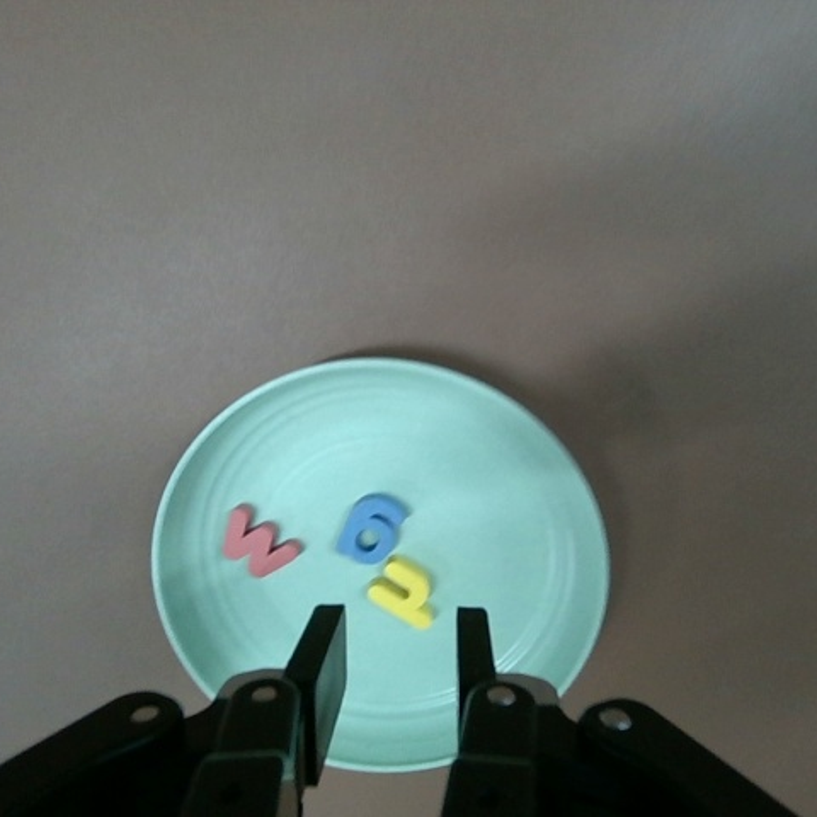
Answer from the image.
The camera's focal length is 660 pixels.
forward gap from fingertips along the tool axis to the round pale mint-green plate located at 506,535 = 5.6 in
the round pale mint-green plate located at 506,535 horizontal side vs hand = right
